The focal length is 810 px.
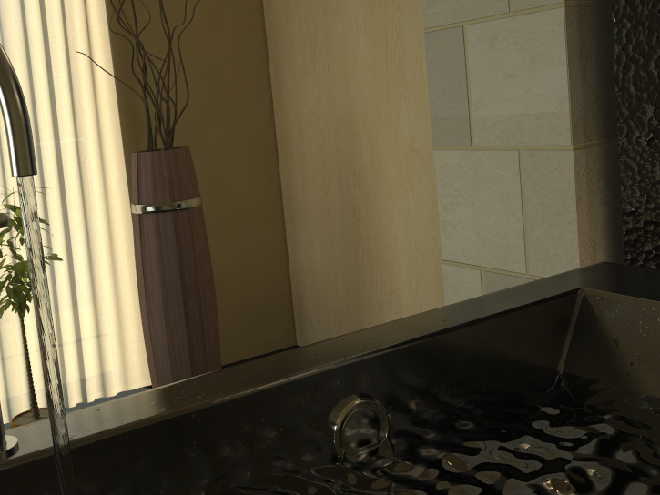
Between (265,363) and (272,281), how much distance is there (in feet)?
8.20

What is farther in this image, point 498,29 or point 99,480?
point 498,29

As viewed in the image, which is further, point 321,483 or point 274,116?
point 274,116

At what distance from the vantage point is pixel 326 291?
132 inches

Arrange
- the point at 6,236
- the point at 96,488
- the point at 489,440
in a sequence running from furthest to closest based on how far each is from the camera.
the point at 6,236, the point at 489,440, the point at 96,488

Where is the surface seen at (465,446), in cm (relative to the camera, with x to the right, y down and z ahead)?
(17, 25, 103)

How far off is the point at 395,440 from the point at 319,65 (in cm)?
225

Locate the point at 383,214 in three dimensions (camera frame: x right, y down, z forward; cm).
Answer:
(19, -12, 294)

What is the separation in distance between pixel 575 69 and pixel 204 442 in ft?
4.03

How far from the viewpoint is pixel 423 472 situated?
973mm

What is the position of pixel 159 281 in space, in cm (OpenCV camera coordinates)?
(-51, 10, 243)

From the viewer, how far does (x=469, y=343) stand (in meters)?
1.16

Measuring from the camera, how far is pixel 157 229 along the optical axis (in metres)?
2.41

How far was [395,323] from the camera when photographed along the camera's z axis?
1184 mm

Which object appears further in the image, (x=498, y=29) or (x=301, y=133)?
(x=301, y=133)

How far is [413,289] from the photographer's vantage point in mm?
2874

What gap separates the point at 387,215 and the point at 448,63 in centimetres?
95

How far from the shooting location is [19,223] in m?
2.21

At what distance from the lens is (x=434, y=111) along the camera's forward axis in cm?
212

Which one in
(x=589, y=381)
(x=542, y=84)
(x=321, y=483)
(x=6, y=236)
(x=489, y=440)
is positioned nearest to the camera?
(x=321, y=483)

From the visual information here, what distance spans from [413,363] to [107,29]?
7.62 feet

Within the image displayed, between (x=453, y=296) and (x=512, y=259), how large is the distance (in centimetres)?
25

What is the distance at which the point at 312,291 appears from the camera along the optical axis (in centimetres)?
345
